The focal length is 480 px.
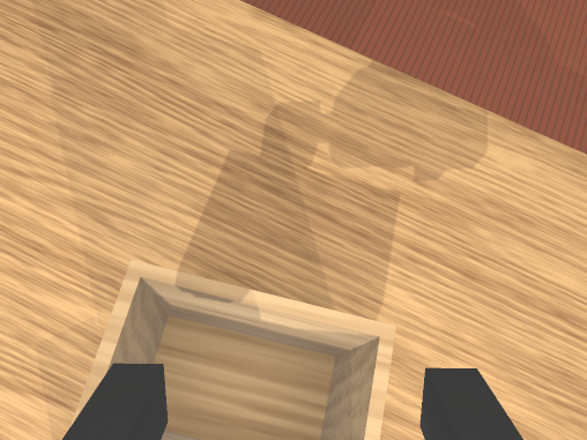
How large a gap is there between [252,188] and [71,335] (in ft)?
0.434

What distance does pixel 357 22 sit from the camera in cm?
126.1

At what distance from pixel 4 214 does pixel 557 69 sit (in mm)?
1389

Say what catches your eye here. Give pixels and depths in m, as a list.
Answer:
- bin (255, 386): 0.252 m

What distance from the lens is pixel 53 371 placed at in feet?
0.806

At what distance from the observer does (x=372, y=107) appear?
0.330 m

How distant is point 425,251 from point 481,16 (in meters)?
1.251

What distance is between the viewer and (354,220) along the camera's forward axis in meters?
0.298

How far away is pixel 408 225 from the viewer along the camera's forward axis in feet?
0.987

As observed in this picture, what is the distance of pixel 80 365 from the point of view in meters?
0.248

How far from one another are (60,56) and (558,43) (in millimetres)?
1382

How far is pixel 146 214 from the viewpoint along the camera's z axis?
283 millimetres

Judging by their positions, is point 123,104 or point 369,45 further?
point 369,45

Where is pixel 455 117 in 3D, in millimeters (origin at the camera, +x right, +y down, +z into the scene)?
(113, -72, 335)

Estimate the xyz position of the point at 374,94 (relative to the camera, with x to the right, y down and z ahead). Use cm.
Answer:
(5.6, -8.8, 33.4)

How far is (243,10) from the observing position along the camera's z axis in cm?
34.7

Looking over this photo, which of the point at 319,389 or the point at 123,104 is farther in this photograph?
the point at 123,104
